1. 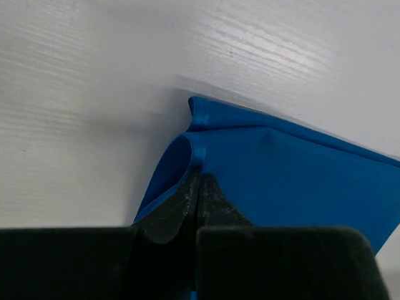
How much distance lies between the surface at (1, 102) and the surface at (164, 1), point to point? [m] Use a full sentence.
In the real scene, the surface at (1, 102) and the surface at (164, 1) are separated by 0.102 m, point to point.
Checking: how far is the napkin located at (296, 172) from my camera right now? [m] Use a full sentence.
From the lens, the napkin located at (296, 172) is about 0.208 m away.
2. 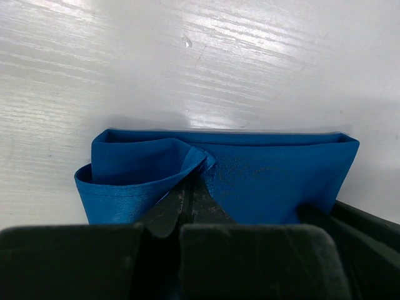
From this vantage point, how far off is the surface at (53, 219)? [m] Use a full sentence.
From the lens, the surface at (53, 219) is about 0.149 m away.
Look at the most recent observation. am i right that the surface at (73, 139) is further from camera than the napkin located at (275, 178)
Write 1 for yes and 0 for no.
0
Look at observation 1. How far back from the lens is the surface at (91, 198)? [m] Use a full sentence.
The distance from the camera to the surface at (91, 198) is 0.186 m.
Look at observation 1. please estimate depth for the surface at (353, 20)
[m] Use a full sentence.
The distance between the lens and the surface at (353, 20) is 0.177 m.
